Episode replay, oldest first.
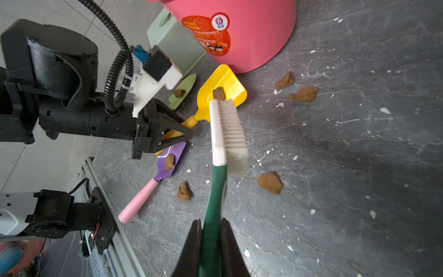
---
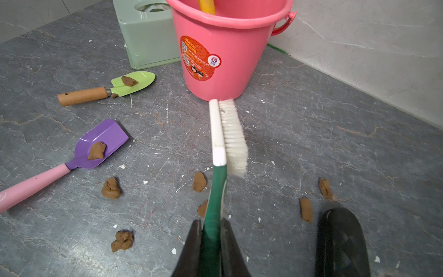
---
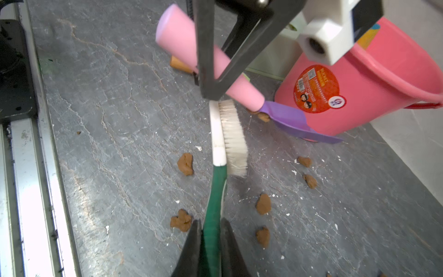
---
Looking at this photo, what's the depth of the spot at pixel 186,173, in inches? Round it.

10

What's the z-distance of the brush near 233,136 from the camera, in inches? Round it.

5

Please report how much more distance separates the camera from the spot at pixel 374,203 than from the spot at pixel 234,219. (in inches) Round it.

4

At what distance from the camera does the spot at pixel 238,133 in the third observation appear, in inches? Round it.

5

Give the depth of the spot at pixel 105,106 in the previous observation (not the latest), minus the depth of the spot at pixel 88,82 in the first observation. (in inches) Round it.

6

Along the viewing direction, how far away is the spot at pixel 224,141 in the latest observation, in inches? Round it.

5

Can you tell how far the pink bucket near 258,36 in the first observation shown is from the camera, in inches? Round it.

9

